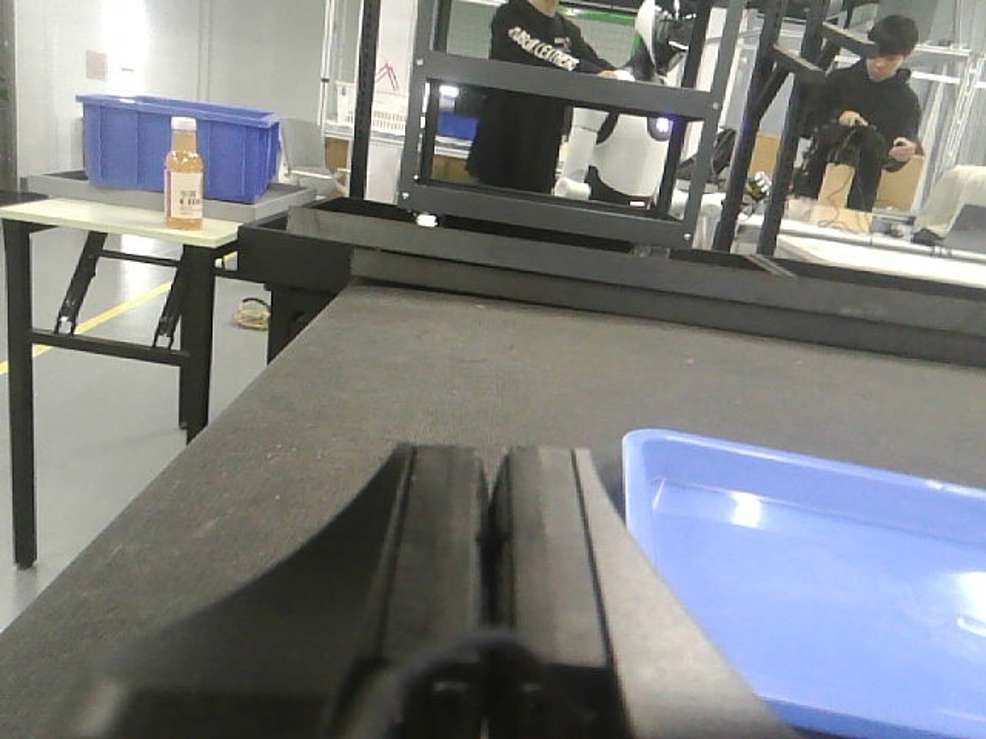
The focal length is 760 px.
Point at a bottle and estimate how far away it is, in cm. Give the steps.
Location: (182, 162)
Endpoints: (184, 117), (184, 228)
Apparent span = 228 − 117 = 111 px
Real span ≈ 19.2 cm
Depth = focal length × real span / apparent span = 760 × 19.2 / 111 = 131.5 cm
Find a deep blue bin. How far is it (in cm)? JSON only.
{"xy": [128, 130], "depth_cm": 143.3}
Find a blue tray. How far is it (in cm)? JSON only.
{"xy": [834, 576], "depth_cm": 45.2}
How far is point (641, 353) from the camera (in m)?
0.853
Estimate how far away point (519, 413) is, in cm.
62.6
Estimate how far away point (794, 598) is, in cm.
42.6
